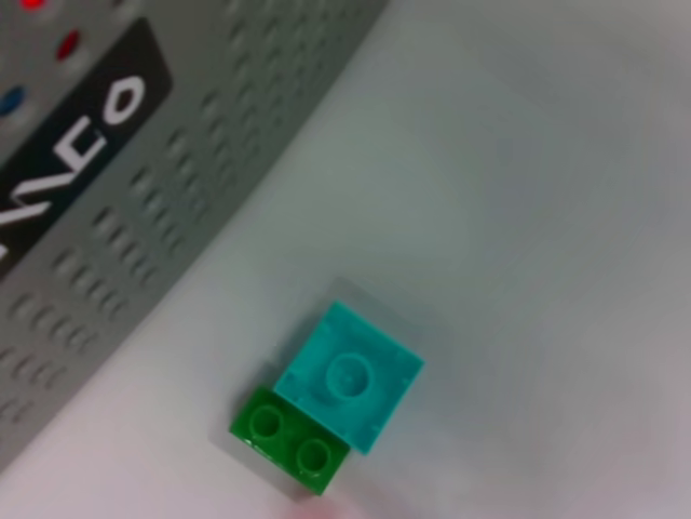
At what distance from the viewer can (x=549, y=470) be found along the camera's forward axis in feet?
0.621

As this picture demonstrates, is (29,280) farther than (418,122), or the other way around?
(418,122)

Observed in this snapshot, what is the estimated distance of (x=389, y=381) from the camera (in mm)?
187

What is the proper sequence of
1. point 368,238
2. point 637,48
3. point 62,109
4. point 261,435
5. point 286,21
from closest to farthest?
1. point 62,109
2. point 286,21
3. point 261,435
4. point 368,238
5. point 637,48

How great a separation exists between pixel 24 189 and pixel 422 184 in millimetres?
136

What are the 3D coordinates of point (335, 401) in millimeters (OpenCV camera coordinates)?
(-1, 38, 182)

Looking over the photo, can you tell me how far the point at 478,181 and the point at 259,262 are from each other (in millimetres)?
74

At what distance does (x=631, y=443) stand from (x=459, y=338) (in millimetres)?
58

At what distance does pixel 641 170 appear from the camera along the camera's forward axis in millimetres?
217

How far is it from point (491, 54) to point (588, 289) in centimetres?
8.4

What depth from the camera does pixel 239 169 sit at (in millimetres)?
165

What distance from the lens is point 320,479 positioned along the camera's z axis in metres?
0.177

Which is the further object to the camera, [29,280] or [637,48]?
[637,48]

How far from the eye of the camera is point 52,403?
159 mm

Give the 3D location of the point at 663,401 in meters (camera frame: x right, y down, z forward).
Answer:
(0.097, 0.041, 0.198)

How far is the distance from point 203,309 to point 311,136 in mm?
64

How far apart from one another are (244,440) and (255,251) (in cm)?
5.5

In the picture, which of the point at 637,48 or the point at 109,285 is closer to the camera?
the point at 109,285

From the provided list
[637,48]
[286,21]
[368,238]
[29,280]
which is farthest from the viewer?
[637,48]

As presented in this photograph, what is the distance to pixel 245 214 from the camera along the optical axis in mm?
200

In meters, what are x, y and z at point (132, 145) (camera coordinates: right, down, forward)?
(-0.034, -0.020, 0.110)

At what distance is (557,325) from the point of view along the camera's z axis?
201 mm

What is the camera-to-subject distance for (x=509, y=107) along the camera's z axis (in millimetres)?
218
